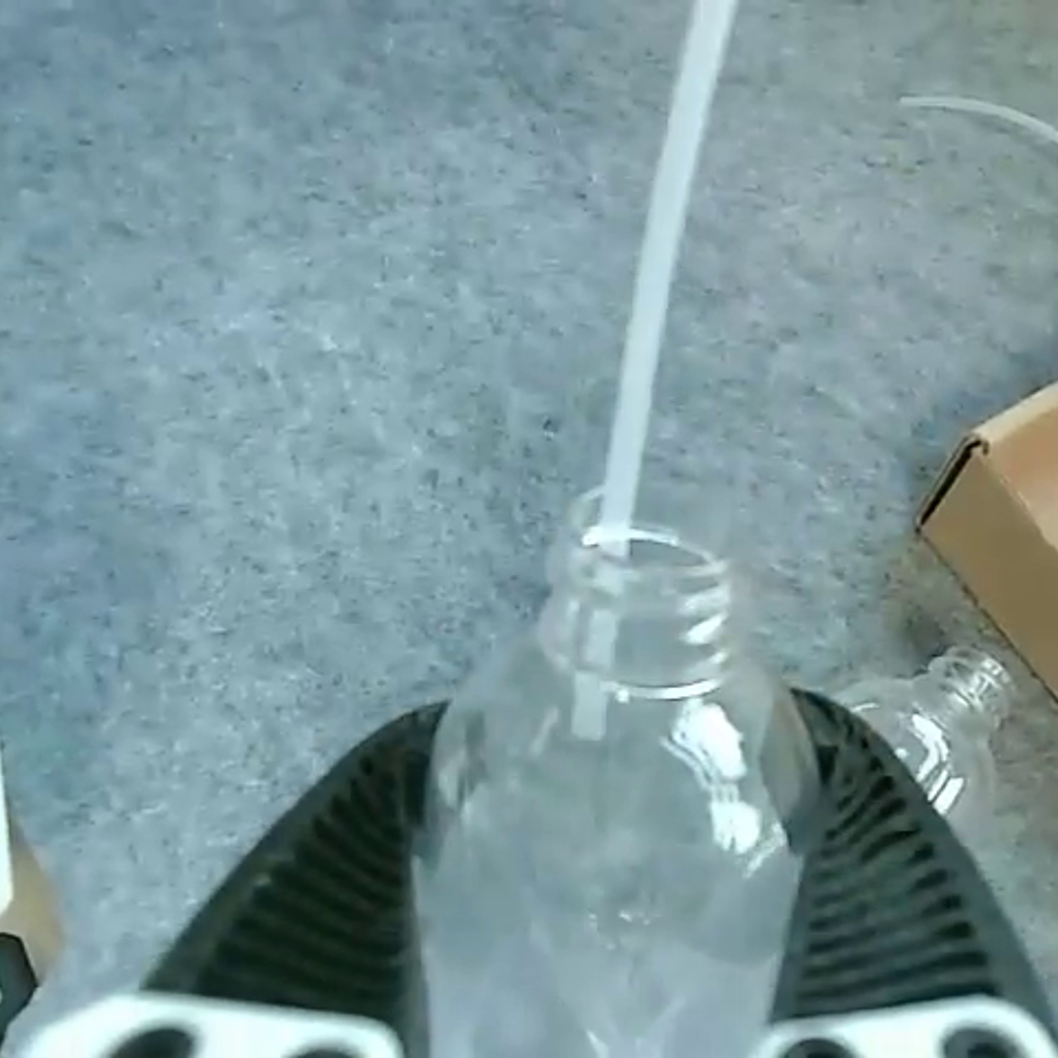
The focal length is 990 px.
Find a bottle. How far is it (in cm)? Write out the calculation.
Location: (624, 770)
Edges: (428, 773), (816, 773)
Size in pixels = 816 − 428 = 388 px
True size ≈ 4.4 cm
Distance = focal length × true size ÷ size in pixels = 990 × 4.4 ÷ 388 = 11.2 cm
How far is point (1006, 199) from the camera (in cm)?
32.9
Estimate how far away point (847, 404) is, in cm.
28.0
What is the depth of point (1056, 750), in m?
0.237
